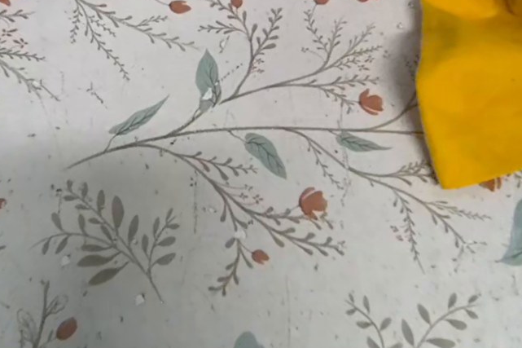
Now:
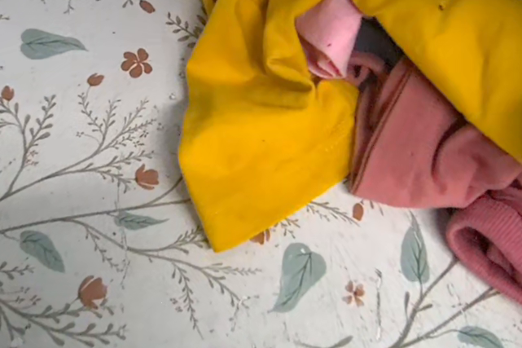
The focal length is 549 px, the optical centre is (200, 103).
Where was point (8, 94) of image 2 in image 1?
[237, 1]
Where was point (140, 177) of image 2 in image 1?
[364, 101]
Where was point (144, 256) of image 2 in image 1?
[365, 179]
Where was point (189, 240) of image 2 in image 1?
[413, 172]
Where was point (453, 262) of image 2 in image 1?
out of view
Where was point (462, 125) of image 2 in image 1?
out of view
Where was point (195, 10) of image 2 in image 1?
out of view
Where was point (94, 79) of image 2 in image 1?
out of view
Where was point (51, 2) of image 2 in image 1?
out of view
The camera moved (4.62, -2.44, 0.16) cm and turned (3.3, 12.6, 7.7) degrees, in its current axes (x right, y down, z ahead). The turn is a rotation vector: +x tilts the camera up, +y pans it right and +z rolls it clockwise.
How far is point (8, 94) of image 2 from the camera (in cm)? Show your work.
Match in image 1: (237, 1)
Lens distortion: small, but non-square pixels can throw off triangulation
Depth by eye ≈ 26.1 cm
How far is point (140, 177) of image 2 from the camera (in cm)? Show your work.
Match in image 1: (364, 101)
Lens distortion: small, but non-square pixels can throw off triangulation
Depth by eye ≈ 25.3 cm
